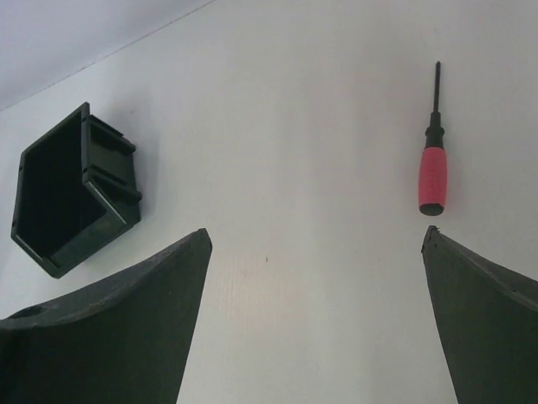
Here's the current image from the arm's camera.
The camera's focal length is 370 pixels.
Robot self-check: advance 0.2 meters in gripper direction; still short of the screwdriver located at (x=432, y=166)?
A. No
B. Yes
A. No
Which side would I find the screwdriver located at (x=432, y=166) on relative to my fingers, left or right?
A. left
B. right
B. right
